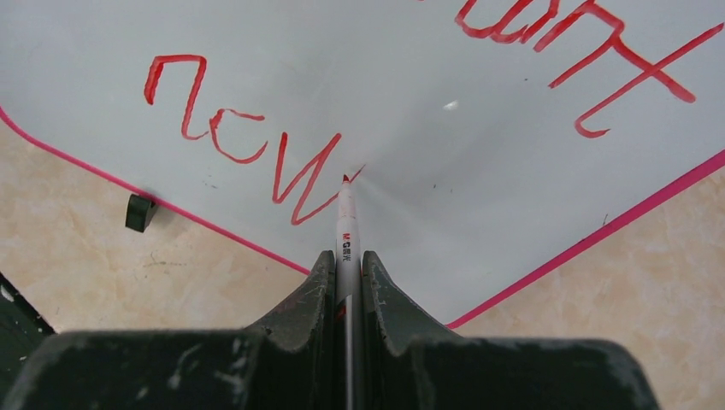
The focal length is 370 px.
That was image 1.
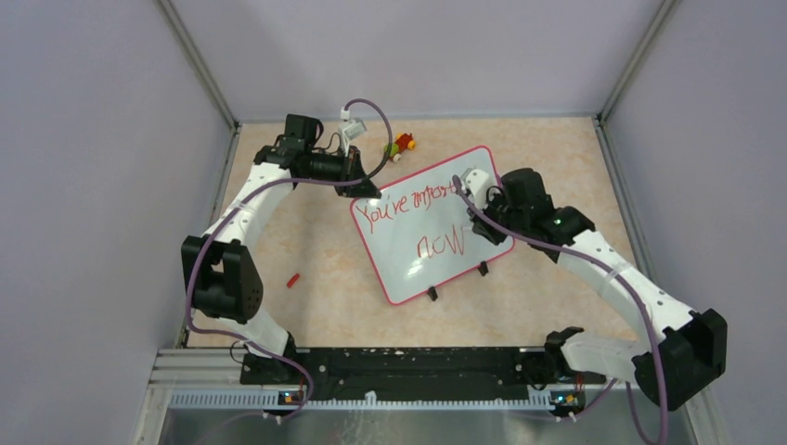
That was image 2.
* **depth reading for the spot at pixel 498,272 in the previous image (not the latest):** 8.8 inches.
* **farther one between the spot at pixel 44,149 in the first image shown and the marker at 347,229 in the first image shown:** The spot at pixel 44,149 in the first image shown.
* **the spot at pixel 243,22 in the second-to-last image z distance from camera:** 6.2 inches.
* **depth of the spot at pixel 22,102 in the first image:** 8.9 inches.
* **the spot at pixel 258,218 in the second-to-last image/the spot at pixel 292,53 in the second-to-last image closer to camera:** The spot at pixel 292,53 in the second-to-last image.
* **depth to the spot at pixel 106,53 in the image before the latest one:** 7.3 inches.
